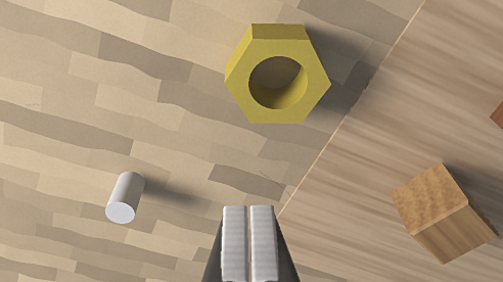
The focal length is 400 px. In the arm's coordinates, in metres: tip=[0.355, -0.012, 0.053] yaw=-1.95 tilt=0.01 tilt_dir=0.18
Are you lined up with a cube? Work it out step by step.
Cube: at (442, 215)
Where the gripper would land: (246, 97)
Error right in the picture ~ 0.091 m
Error up in the picture ~ -0.058 m
Picture right, in the arm's axes = (cos(yaw), sin(yaw)) = (cos(-1.95), sin(-1.95)) = (-0.370, -0.929)
Picture up, in the arm's axes = (-sin(yaw), cos(yaw)) = (0.929, -0.370)
Move = error right * picture right + error up * picture up = 0.091 * (-0.370, -0.929) + (-0.058) * (0.929, -0.370) = (-0.088, -0.063) m
Goal = tip + move = (0.355, -0.012) + (-0.088, -0.063) = (0.267, -0.075) m
Distance to move = sqrt((-0.088)**2 + (-0.063)**2) = 0.108 m
Lined up (within 0.02 m)? 0.108 >= 0.02, so no
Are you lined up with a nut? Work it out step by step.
Nut: at (284, 97)
Where the gripper would land: (246, 97)
Error right in the picture ~ 0.017 m
Error up in the picture ~ -0.006 m
Picture right, in the arm's axes = (cos(yaw), sin(yaw)) = (cos(-1.95), sin(-1.95)) = (-0.370, -0.929)
Picture up, in the arm's axes = (-sin(yaw), cos(yaw)) = (0.929, -0.370)
Move = error right * picture right + error up * picture up = 0.017 * (-0.370, -0.929) + (-0.006) * (0.929, -0.370) = (-0.012, -0.014) m
Goal = tip + move = (0.355, -0.012) + (-0.012, -0.014) = (0.343, -0.026) m
Distance to move = sqrt((-0.012)**2 + (-0.014)**2) = 0.018 m
Lined up (within 0.02 m)? 0.018 < 0.02, so yes
